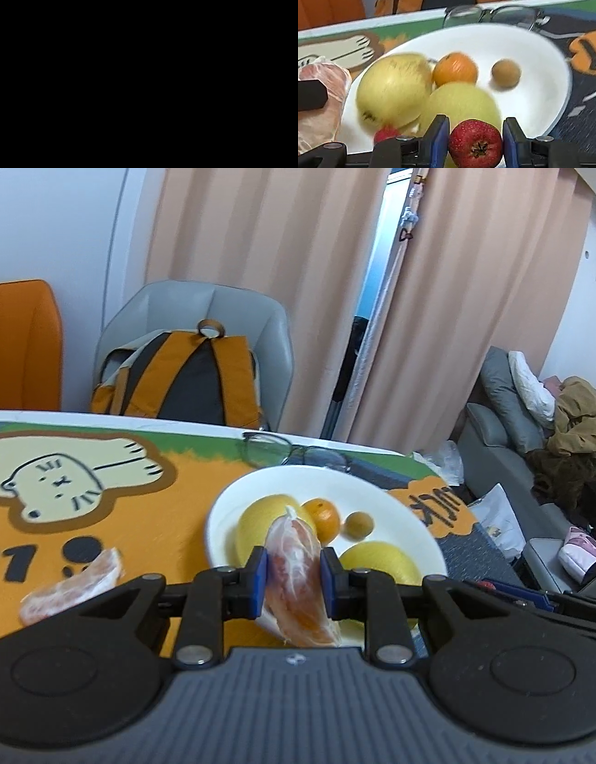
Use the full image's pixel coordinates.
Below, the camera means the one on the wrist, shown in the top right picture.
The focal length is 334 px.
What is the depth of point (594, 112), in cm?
26.5
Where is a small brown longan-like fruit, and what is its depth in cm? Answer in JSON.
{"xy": [506, 73], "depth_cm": 30.0}
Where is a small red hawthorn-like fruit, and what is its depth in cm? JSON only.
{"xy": [475, 145], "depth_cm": 11.9}
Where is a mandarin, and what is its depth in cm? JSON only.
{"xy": [455, 68], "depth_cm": 30.1}
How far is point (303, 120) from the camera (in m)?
0.182
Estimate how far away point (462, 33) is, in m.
0.353
